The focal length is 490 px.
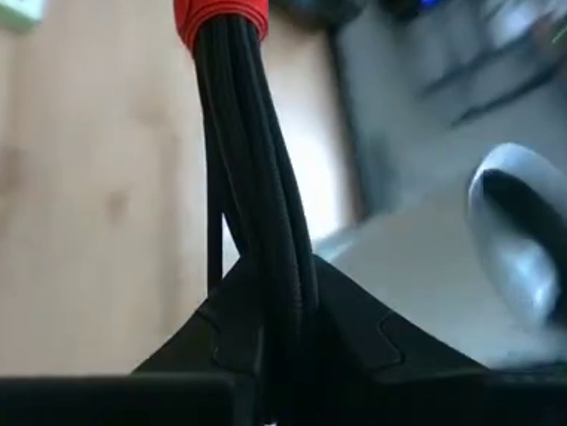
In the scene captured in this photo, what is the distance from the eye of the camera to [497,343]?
24.8 centimetres

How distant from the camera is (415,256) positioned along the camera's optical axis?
0.269 m

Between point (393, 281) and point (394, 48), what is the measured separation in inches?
131.01

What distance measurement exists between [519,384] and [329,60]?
0.591 meters

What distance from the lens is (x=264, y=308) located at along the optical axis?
80 millimetres

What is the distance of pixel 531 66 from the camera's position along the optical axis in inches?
137.13

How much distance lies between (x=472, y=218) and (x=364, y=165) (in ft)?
0.974

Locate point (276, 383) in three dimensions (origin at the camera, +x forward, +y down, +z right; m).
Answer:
(0.083, 0.029, -0.001)

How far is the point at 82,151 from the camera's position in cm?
29.4

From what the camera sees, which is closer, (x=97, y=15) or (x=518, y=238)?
(x=518, y=238)

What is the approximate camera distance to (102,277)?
0.277m

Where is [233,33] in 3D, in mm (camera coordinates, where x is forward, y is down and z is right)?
(90, -34, -9)

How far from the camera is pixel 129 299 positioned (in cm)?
28.6

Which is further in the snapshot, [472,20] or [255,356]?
[472,20]

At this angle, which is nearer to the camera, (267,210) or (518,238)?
(267,210)

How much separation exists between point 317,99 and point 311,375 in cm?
48.0

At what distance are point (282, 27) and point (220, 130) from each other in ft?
1.607

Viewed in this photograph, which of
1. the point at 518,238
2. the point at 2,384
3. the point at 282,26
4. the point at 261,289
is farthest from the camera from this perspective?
the point at 282,26

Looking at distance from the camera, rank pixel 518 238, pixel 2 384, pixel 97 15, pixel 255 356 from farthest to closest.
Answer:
pixel 97 15, pixel 518 238, pixel 255 356, pixel 2 384

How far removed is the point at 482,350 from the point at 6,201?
0.260m

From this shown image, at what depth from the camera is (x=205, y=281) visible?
0.334 metres

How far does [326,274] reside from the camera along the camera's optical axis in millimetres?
95

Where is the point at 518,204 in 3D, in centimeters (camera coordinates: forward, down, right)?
(30.6, -0.6, 14.2)
